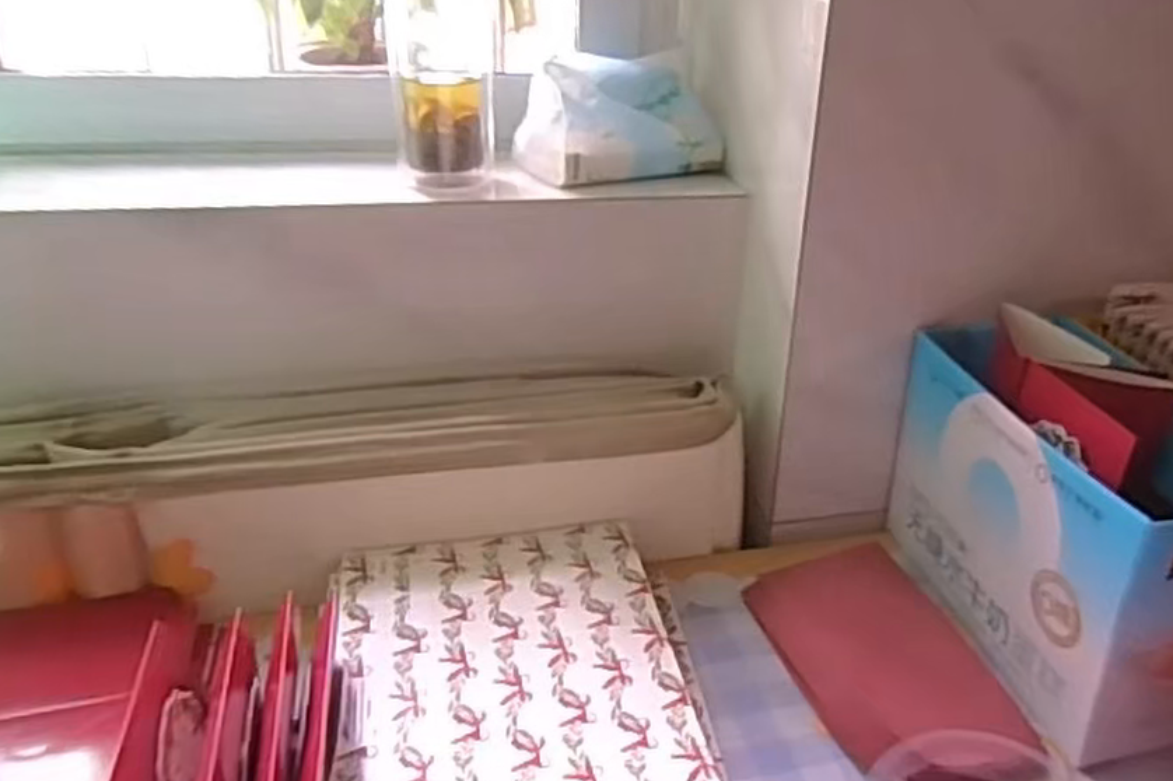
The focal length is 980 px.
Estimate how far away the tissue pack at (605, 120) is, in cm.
71.3
